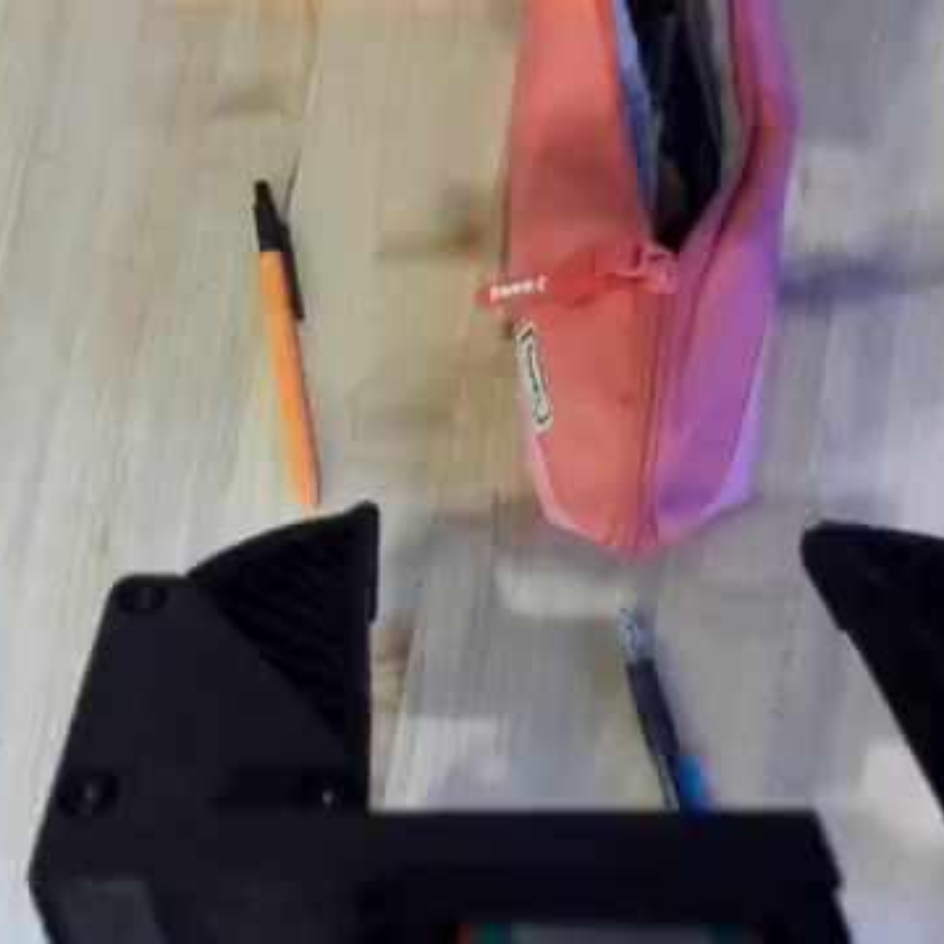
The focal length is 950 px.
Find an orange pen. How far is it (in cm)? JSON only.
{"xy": [287, 342], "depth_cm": 40.8}
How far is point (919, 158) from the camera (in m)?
0.36
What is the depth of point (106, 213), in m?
0.45
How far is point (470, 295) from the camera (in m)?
0.40
